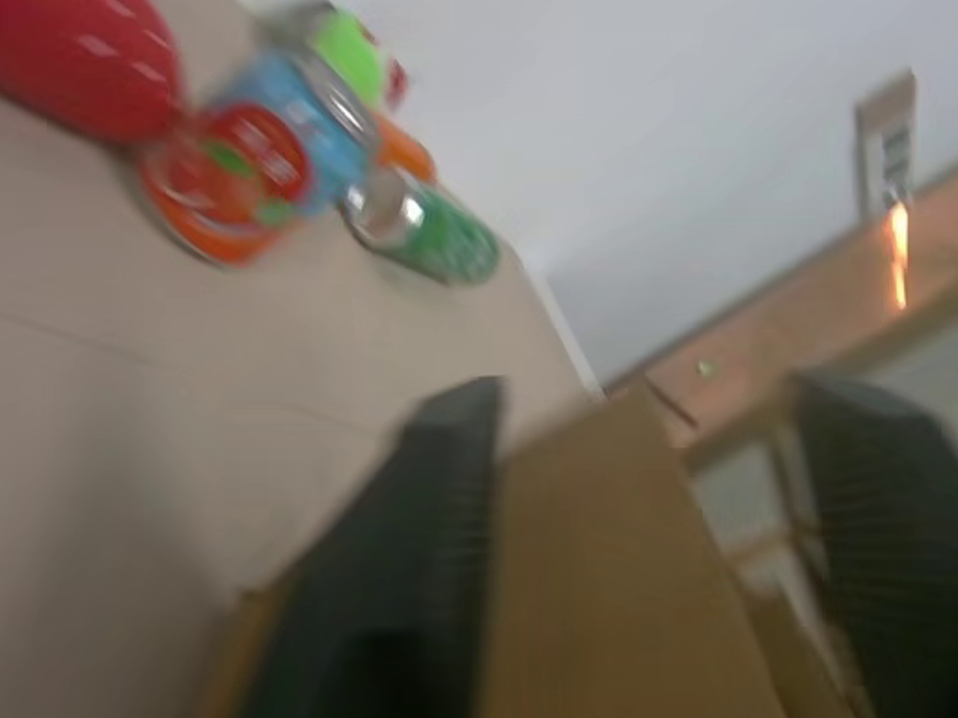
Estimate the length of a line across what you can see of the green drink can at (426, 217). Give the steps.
Real size ≈ 5.8 cm
Endpoints: (406, 264), (438, 189)
Size in the image = sqrt((438 - 406)^2 + (264 - 189)^2) = 82 px
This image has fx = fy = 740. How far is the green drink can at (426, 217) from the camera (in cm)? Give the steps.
Distance = focal length * real size / size in the image = 740 * 5.8 / 82 = 52.3 cm
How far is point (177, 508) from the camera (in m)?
0.234
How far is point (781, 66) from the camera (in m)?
0.874
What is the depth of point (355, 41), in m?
0.528
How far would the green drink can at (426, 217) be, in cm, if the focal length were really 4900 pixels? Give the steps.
Distance = focal length * real size / size in the image = 4900 * 5.8 / 82 = 346.6 cm
